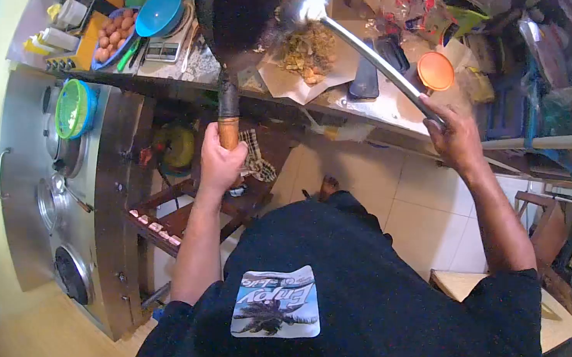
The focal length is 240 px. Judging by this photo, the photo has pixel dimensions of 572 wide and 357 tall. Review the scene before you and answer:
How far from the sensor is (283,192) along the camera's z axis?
1.37 meters

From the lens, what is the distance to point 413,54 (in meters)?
0.50

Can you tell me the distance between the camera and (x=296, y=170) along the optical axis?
1377mm

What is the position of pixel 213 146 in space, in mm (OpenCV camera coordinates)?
(-122, -54, 391)

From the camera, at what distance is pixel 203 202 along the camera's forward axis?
0.38 meters

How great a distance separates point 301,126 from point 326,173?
30.0 cm

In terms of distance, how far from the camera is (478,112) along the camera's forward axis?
466 millimetres

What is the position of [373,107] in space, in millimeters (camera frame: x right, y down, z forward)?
(212, -172, 535)

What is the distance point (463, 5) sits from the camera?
0.32m

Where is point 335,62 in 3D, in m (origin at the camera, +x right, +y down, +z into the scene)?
(0.116, -0.278, 0.515)

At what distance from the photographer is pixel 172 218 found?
2.399 feet

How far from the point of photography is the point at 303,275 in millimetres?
263

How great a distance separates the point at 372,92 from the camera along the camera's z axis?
518 mm
